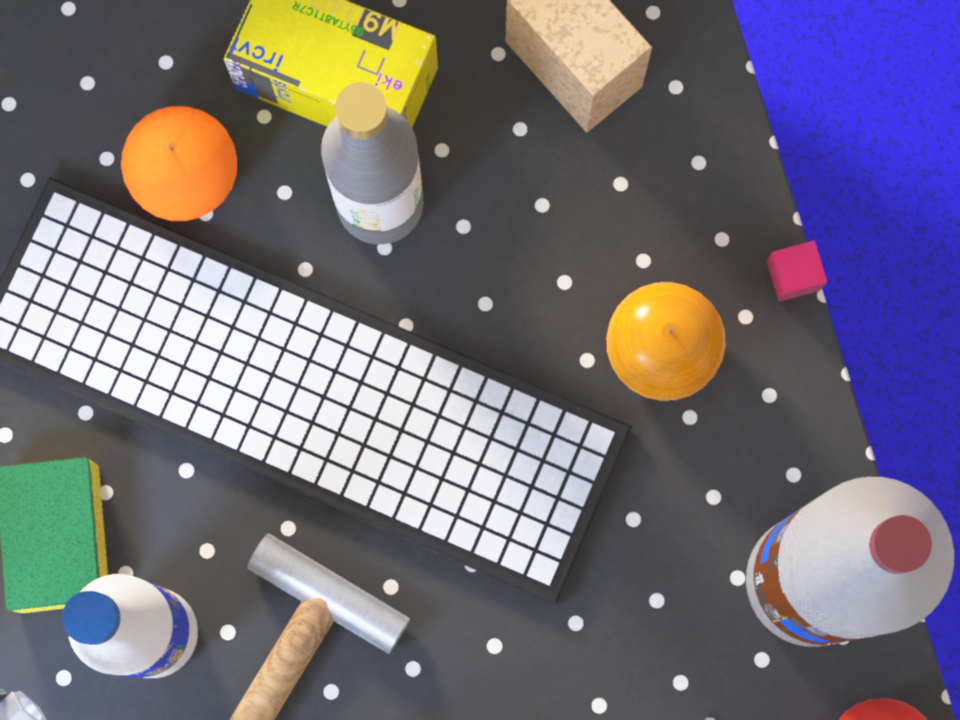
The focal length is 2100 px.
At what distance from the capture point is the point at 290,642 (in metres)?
1.375

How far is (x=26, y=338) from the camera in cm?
141.7

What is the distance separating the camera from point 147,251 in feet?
4.692

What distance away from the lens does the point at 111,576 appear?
1266mm

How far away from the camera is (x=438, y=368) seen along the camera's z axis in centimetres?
141.3

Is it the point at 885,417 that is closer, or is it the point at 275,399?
the point at 275,399

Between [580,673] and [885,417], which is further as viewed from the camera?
[885,417]

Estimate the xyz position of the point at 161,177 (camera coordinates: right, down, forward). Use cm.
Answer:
(-21.0, -12.0, 138.4)

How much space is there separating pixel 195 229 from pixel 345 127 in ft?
0.849

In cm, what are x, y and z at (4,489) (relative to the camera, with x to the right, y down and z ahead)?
(-31.2, 8.5, 137.8)

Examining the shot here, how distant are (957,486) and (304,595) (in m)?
0.908

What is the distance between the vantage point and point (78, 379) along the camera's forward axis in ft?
4.634

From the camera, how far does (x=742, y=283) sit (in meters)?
1.440

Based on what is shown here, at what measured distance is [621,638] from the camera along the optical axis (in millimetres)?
1400

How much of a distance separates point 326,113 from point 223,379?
0.193 m

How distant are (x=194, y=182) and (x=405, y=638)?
334 mm
